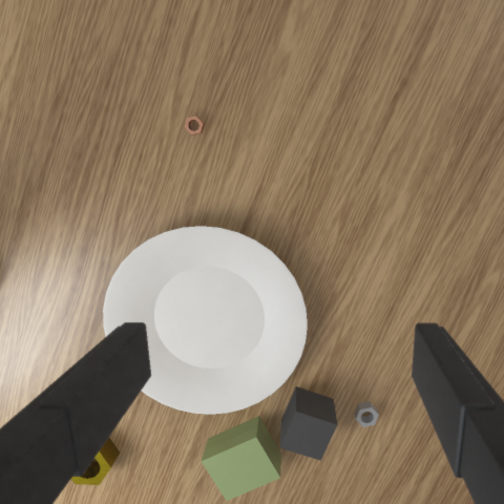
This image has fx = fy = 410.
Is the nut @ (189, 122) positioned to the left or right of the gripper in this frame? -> Should be left.
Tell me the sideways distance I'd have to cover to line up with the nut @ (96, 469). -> Close to 19.3 cm left.
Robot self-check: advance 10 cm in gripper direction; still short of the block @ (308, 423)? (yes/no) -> Yes.
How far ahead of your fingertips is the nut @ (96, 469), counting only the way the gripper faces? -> 19.8 cm ahead.
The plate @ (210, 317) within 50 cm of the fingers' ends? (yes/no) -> Yes.
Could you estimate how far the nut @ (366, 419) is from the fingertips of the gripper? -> roughly 29.3 cm
